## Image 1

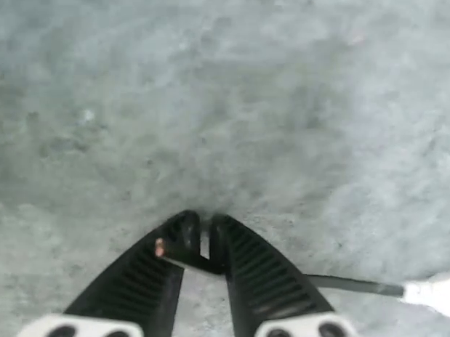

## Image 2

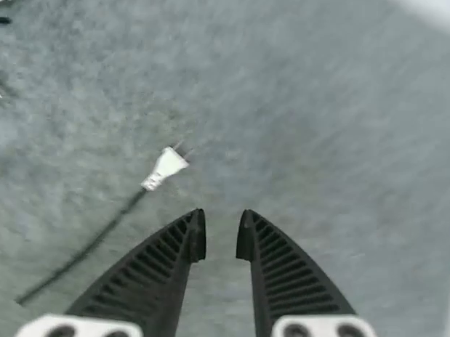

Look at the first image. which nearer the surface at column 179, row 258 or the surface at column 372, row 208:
The surface at column 179, row 258
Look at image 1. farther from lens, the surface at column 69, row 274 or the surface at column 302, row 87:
The surface at column 69, row 274
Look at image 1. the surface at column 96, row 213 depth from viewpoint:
12 cm
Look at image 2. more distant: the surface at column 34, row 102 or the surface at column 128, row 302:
The surface at column 34, row 102
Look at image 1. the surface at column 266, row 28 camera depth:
10 cm
